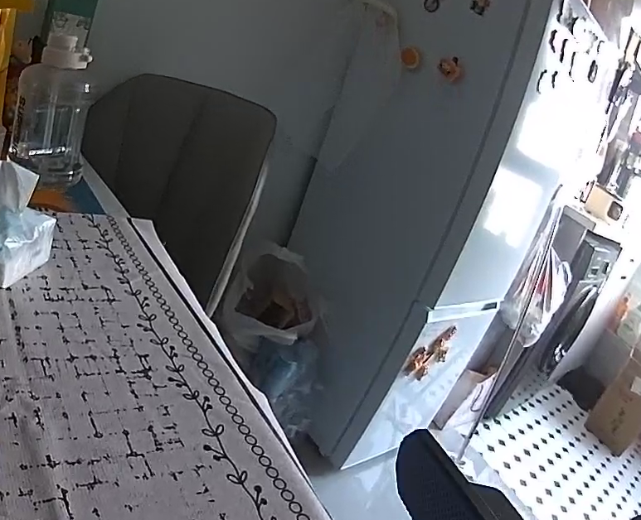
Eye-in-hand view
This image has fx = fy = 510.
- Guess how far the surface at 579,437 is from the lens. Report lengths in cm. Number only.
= 223.5
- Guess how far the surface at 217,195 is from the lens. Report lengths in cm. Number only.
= 93.3
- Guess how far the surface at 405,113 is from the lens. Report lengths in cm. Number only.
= 124.0
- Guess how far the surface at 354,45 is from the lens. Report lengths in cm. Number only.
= 133.2
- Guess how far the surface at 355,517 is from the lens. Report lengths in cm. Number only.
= 128.3
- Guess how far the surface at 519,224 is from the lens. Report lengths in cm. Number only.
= 132.5
